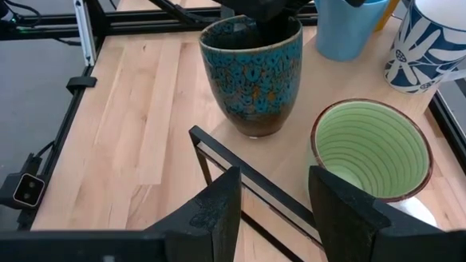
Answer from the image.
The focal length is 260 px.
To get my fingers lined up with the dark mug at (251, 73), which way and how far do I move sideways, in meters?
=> 0.01 to the left
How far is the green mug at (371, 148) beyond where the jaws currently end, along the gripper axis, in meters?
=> 0.12
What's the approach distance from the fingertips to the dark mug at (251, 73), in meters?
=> 0.12
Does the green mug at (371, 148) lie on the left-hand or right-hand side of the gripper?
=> right
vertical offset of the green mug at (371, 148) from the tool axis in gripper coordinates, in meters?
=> 0.04 down
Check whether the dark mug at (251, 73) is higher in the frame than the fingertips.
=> yes
